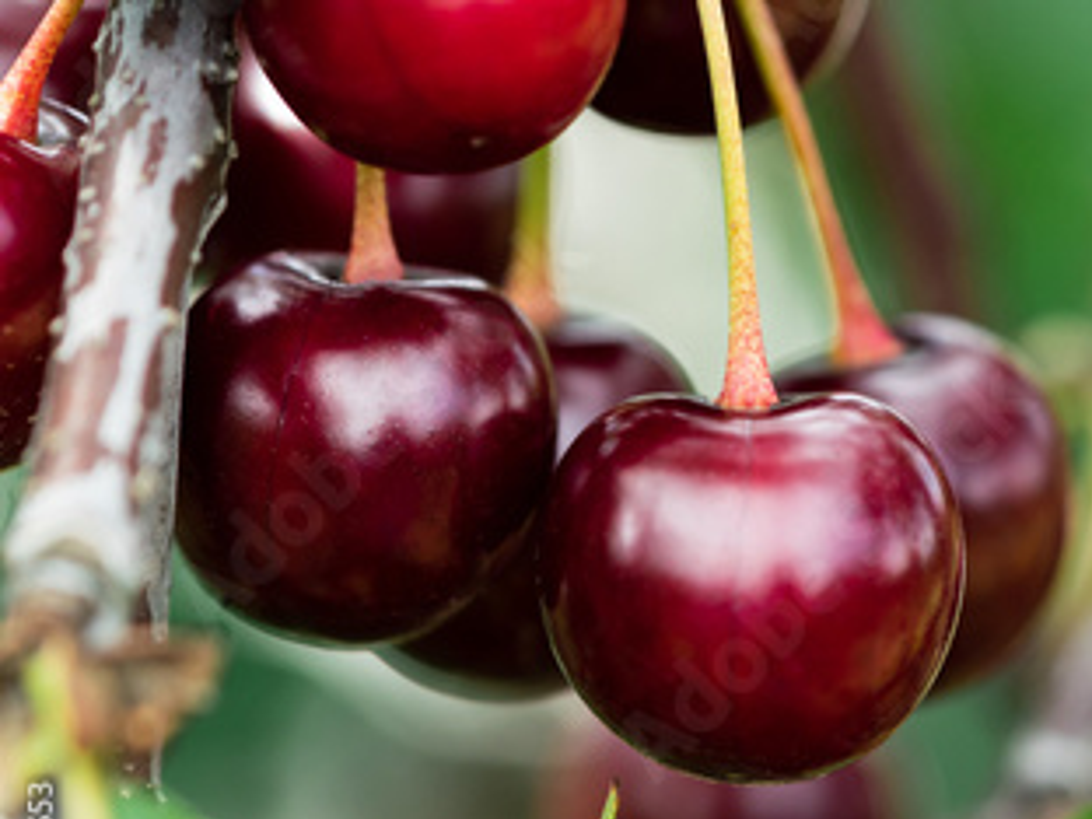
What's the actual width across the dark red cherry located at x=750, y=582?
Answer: 0.9 inches
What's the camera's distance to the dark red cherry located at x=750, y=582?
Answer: 7.6 inches
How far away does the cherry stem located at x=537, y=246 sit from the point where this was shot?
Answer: 9.3 inches
